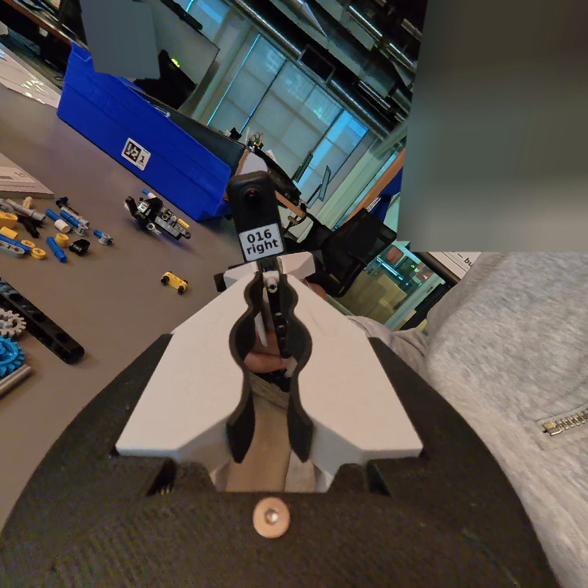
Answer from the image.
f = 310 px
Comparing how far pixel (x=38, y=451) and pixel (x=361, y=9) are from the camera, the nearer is pixel (x=38, y=451).
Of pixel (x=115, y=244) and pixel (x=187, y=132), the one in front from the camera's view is pixel (x=115, y=244).
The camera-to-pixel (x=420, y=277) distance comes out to 457 centimeters.
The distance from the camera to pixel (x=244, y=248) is 31 centimeters.
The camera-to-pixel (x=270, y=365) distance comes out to 26 centimeters.
